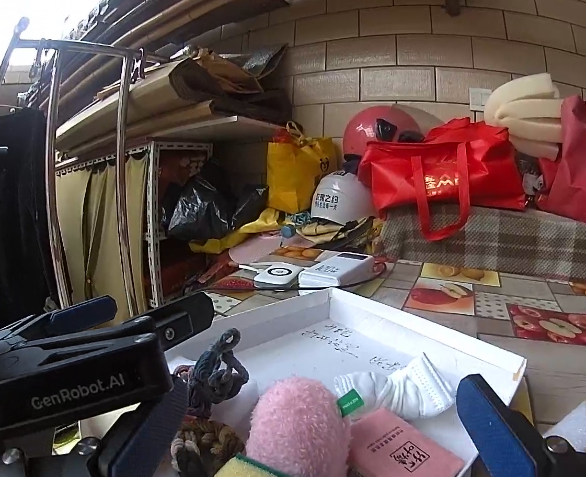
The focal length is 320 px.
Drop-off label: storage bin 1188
[request] Is the pink plush at [297, 431] out past 29 centimeters from the camera? (Y/N)
[reply] N
[request] What's the range from the camera to point [566, 321], in centimetres? Leave out the unit.
[reply] 33.3
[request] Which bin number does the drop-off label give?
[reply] Bin 1188
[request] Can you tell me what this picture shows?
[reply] A gripper reaches over a white open box of small items on a cluttered table, with bags, helmets and shelves behind it.
[request] How far away from the viewer does the point at [409, 389] sit, in centimetres? Leave out the unit.
[reply] 20.3
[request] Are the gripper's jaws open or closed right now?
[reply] Open
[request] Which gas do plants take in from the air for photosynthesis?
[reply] Carbon dioxide
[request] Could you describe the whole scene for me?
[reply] A gripper is held over a shallow white box containing a fuzzy pink object, knotted rope, a white cloth bundle and a pink packet. The box sits on a table covered with a fruit-patterned cloth. Behind it are red and yellow bags, a pink helmet and a white one, and a shelf piled with flat sheets against a tiled wall.
